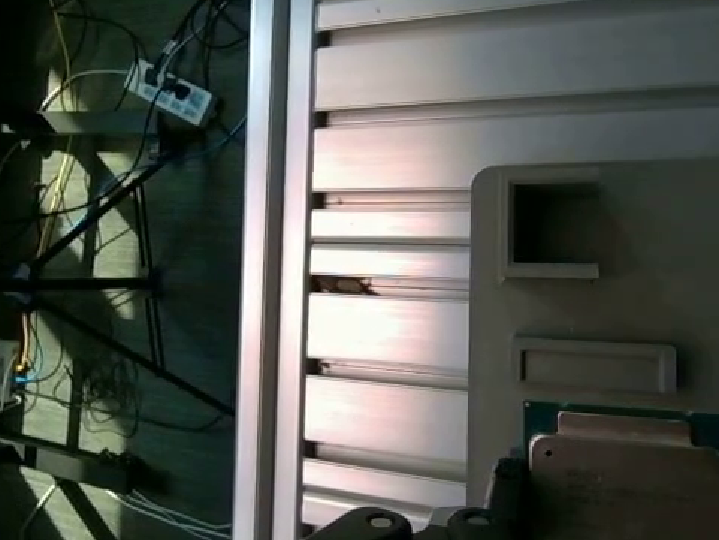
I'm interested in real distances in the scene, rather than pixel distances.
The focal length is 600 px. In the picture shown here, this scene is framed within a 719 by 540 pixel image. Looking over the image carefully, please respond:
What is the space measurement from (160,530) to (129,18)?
1.002m

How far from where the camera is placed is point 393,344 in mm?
264

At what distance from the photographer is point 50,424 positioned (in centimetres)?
115.5

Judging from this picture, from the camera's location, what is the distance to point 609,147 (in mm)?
255

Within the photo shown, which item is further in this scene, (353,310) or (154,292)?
(154,292)

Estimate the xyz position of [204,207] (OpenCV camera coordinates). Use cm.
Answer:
(-29.8, -12.0, 111.5)

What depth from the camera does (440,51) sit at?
10.32 inches

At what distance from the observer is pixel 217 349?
1.118m

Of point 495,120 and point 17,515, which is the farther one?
point 17,515

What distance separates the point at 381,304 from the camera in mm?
265

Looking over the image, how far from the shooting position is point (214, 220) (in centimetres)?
111.7

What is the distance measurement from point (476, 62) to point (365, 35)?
0.052 metres

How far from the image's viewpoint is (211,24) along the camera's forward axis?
43.31 inches

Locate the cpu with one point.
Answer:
(627, 489)

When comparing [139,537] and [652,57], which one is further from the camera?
[139,537]

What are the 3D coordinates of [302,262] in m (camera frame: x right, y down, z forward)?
(-0.027, -0.004, 0.274)

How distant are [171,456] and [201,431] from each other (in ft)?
0.248

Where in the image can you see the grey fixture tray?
(671, 274)

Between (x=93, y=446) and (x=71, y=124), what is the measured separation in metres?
0.627
